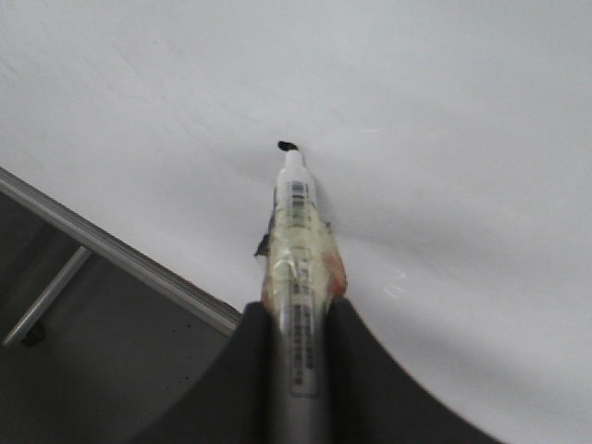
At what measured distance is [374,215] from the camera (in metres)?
0.17

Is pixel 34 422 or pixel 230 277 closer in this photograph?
pixel 230 277

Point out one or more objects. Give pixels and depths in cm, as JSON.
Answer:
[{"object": "marker", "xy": [298, 240], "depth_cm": 12.6}]

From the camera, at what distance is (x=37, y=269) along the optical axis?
1.11 meters

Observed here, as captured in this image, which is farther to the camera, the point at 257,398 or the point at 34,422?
the point at 34,422

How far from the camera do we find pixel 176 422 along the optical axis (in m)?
0.07

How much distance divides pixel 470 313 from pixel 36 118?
22.9 cm

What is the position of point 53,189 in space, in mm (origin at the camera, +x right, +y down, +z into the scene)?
(-142, -13, 263)

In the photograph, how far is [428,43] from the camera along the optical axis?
131mm

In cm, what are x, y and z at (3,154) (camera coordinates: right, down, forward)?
(-17.6, -3.4, 27.1)

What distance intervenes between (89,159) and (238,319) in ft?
0.37

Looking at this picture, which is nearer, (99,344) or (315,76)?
(315,76)

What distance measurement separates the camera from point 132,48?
18.6 cm

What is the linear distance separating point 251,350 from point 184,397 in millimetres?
18

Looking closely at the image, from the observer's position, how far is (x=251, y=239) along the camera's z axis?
206 mm

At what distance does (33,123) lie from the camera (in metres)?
0.24

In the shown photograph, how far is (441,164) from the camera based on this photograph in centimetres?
14.6

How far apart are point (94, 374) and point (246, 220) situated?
3.365 ft
